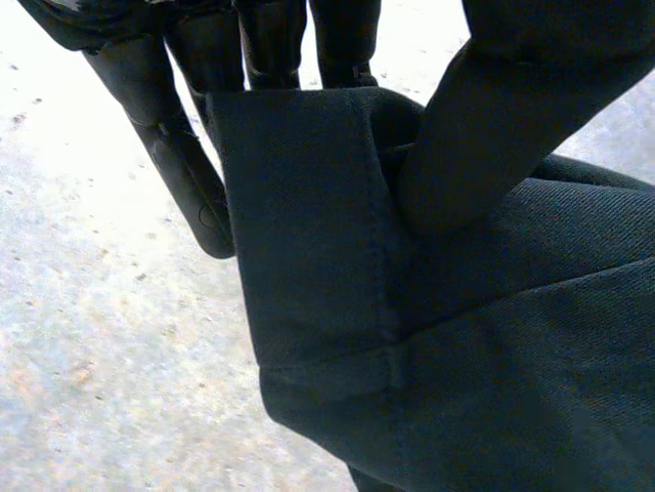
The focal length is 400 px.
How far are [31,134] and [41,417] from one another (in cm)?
37.8

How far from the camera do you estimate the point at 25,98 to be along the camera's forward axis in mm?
568

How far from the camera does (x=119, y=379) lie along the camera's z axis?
1.673ft

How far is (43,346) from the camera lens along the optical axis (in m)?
0.492

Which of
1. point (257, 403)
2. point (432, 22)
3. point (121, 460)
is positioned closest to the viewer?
point (121, 460)

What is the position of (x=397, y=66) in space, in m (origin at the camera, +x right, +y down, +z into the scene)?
(0.146, -0.387, 0.846)

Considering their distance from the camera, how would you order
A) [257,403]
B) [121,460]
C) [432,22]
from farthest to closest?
[432,22] → [257,403] → [121,460]

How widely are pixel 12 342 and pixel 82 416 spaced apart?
0.403 feet

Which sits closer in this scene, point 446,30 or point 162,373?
point 162,373

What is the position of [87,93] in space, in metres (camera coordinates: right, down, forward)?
(-0.364, -0.235, 0.601)

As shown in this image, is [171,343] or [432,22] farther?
[432,22]

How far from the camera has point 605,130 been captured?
3.471 feet

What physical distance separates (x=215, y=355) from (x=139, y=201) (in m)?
0.248

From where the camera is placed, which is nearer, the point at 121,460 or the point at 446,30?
the point at 121,460

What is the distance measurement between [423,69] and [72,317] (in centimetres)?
80.2

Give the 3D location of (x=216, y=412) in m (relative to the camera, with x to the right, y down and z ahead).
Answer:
(-0.150, 0.219, 0.537)

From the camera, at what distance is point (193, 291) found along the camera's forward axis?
574 mm

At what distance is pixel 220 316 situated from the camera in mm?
577

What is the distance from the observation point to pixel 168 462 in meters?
0.501

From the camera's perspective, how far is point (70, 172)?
1.841 feet

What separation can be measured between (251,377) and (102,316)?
213mm

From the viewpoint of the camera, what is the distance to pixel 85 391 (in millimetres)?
494

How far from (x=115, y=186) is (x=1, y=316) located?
21.6 centimetres
